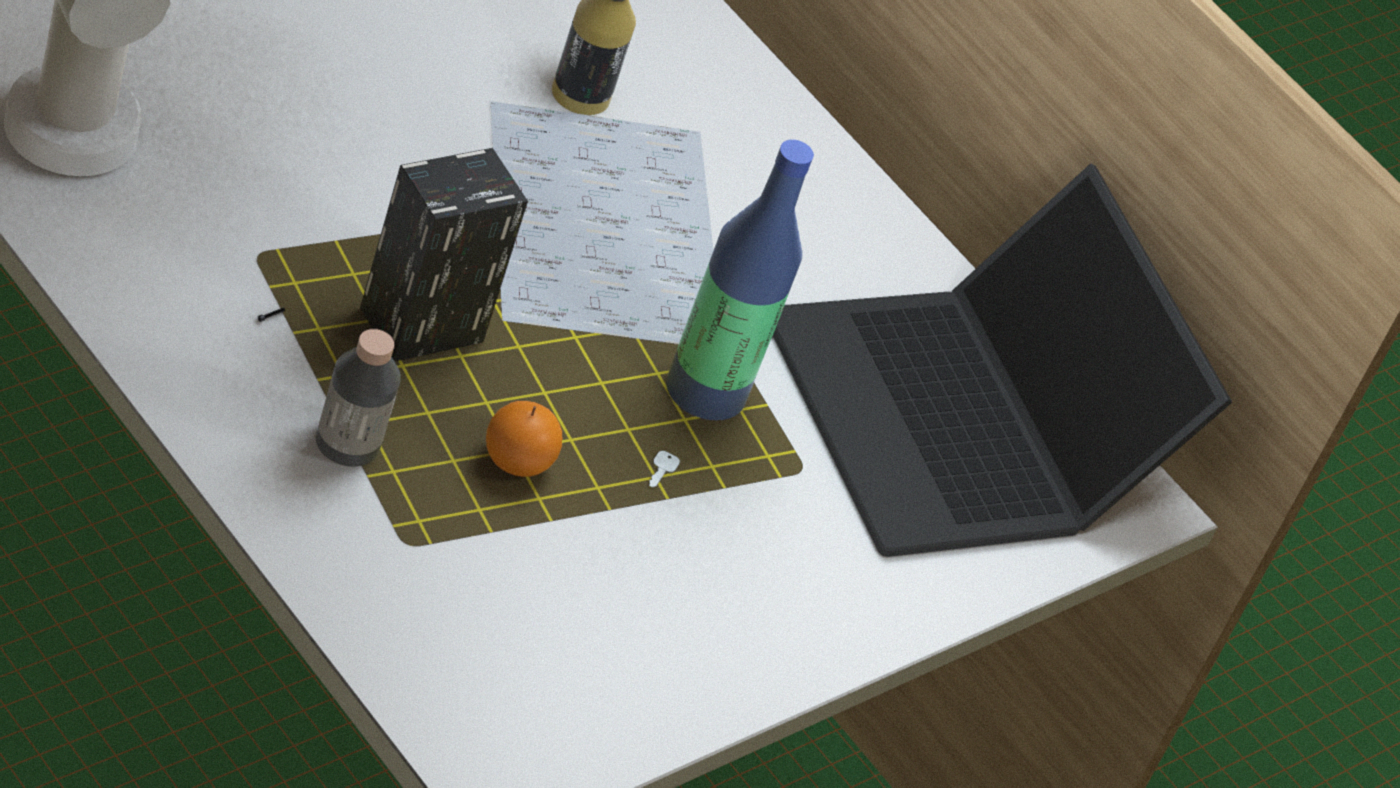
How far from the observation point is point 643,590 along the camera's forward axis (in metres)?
3.286

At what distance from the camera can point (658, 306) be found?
11.596 feet

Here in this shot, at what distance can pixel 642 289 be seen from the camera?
354.5 cm

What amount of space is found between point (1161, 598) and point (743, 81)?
2.162ft

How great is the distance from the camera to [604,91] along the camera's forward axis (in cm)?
367.9

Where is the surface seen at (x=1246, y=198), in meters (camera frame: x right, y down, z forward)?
(0.503, -0.180, 3.507)

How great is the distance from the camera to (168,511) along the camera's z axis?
421.1cm

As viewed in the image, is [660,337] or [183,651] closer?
[660,337]

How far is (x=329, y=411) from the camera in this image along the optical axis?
10.716 feet

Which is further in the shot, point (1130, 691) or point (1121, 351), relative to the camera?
point (1130, 691)

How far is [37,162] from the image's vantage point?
3.442 metres

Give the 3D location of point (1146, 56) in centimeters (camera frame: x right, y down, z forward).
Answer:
(41.7, -31.5, 355.5)

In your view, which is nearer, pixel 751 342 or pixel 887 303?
pixel 751 342

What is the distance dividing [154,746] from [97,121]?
0.819 meters

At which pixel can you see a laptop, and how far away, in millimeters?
[1006,385], 3565 millimeters

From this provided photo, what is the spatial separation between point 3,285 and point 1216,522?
1.502 m

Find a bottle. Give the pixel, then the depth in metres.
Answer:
[359, 401], 3.238 metres

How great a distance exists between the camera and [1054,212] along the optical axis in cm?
358.2

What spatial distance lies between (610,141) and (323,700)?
771 mm
